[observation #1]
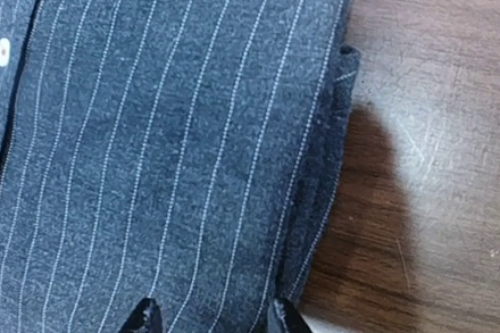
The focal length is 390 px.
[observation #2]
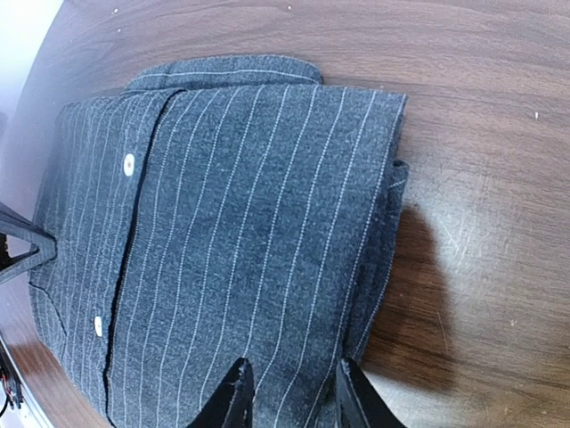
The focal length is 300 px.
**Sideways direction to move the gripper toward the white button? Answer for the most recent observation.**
Left.

